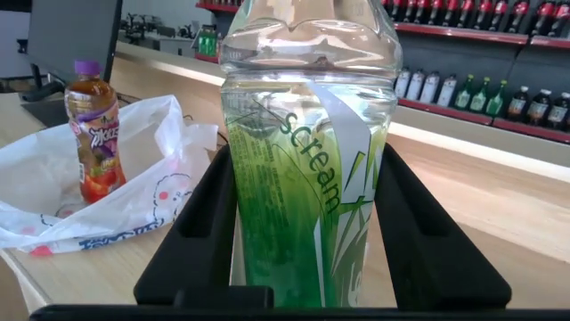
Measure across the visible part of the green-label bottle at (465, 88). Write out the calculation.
Physical span ≈ 20.1 cm
Opposite edges: (459, 108), (471, 74)
Span in pixels = √((471 − 459)² + (108 − 74)²) = 36 px
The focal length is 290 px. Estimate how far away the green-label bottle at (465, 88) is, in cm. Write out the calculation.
Distance = focal length × physical span / span in pixels = 290 × 20.1 / 36 = 161.9 cm
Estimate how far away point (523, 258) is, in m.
0.462
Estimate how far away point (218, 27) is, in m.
2.506
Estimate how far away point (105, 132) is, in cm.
42.4
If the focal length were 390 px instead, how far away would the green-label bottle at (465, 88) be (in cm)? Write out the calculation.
Distance = focal length × physical span / span in pixels = 390 × 20.1 / 36 = 217.8 cm
